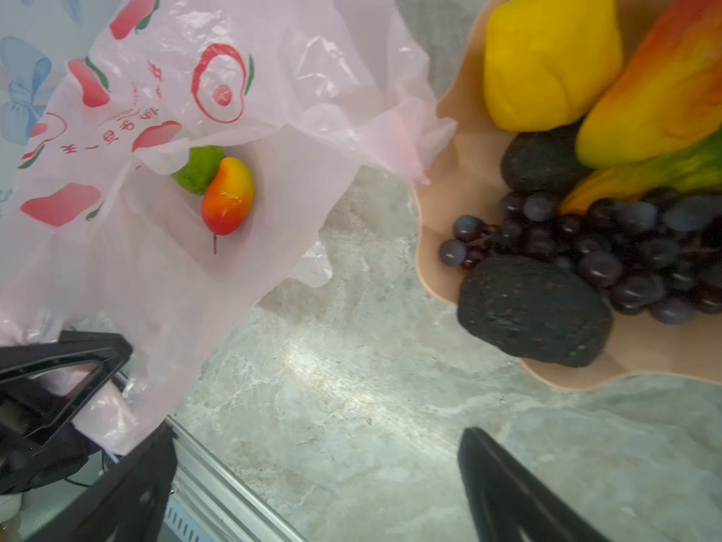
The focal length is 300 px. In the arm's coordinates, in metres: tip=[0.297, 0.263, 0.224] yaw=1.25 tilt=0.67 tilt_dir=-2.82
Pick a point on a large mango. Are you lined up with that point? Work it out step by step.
Large mango: at (681, 79)
Where the gripper would land if it went straight down: (420, 340)
Offset right in the image ≈ 0.135 m
Offset up in the image ≈ 0.137 m
Image right, in the arm's axes = (cos(yaw), sin(yaw)) = (cos(1.25), sin(1.25)) = (0.315, 0.949)
Image up, in the arm's axes = (-sin(yaw), cos(yaw)) = (-0.949, 0.315)
Move = offset right · image right + offset up · image up = 0.135 · (0.315, 0.949) + 0.137 · (-0.949, 0.315) = (-0.087, 0.171) m
Goal = tip + move = (0.297, 0.263) + (-0.087, 0.171) = (0.210, 0.434) m
Distance to move = √((-0.087)² + 0.171²) = 0.192 m
Lined up (within 0.02 m)? 0.192 ≥ 0.02, so no
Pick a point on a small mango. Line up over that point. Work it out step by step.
Small mango: at (229, 195)
Where the gripper would land if it went straight down: (420, 340)
Offset right in the image ≈ -0.200 m
Offset up in the image ≈ 0.142 m
Image right, in the arm's axes = (cos(yaw), sin(yaw)) = (cos(1.25), sin(1.25)) = (0.315, 0.949)
Image up, in the arm's axes = (-sin(yaw), cos(yaw)) = (-0.949, 0.315)
Move = offset right · image right + offset up · image up = -0.200 · (0.315, 0.949) + 0.142 · (-0.949, 0.315) = (-0.198, -0.145) m
Goal = tip + move = (0.297, 0.263) + (-0.198, -0.145) = (0.099, 0.118) m
Distance to move = √((-0.198)² + (-0.145)²) = 0.245 m
Lined up before moving (within 0.02 m)? 0.245 ≥ 0.02, so no
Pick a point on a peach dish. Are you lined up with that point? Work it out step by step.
Peach dish: at (441, 188)
Where the gripper would land if it went straight down: (420, 340)
Offset right in the image ≈ 0.024 m
Offset up in the image ≈ 0.121 m
Image right, in the arm's axes = (cos(yaw), sin(yaw)) = (cos(1.25), sin(1.25)) = (0.315, 0.949)
Image up, in the arm's axes = (-sin(yaw), cos(yaw)) = (-0.949, 0.315)
Move = offset right · image right + offset up · image up = 0.024 · (0.315, 0.949) + 0.121 · (-0.949, 0.315) = (-0.107, 0.061) m
Goal = tip + move = (0.297, 0.263) + (-0.107, 0.061) = (0.190, 0.324) m
Distance to move = √((-0.107)² + 0.061²) = 0.123 m
Lined up (within 0.02 m)? 0.123 ≥ 0.02, so no
